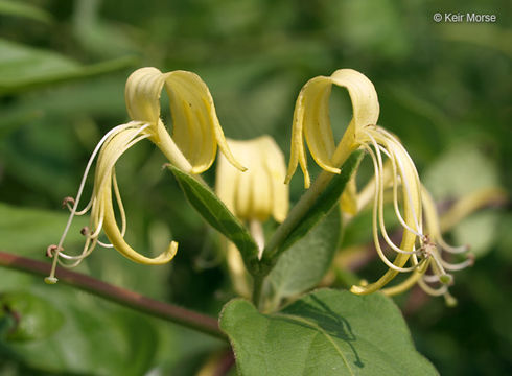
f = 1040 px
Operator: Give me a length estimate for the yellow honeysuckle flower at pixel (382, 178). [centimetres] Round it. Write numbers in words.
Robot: four centimetres
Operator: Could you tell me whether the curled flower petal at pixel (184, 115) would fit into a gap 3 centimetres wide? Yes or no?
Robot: yes
